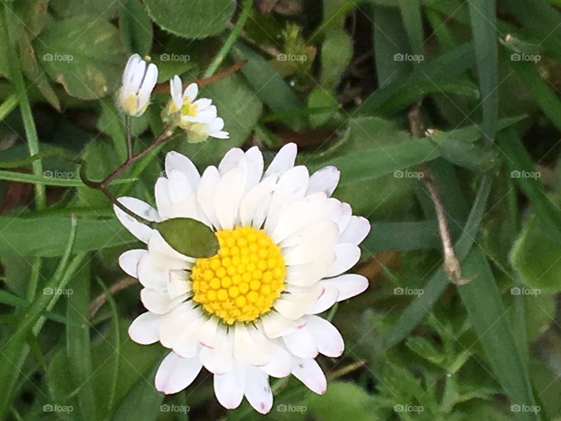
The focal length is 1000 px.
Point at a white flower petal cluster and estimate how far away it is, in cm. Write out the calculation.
Pixel: (245, 273)
Opposite edges: (222, 404), (287, 144)
Span in the image = √((287 - 222)² + (404 - 144)²) = 268 px
Actual span ≈ 2.2 cm
Distance = focal length · actual span / span in the image = 1000 · 2.2 / 268 = 8.2 cm
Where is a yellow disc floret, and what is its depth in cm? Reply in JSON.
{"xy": [239, 276], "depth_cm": 8.2}
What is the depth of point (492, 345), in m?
0.09
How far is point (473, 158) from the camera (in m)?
0.09
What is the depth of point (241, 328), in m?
0.08
